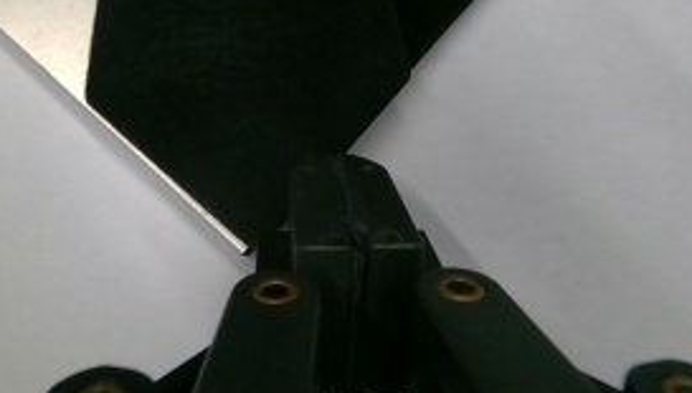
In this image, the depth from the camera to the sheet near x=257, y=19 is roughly 9.9 cm.
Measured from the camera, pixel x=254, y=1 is 9.9 cm away.
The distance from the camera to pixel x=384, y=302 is 7.8 cm.
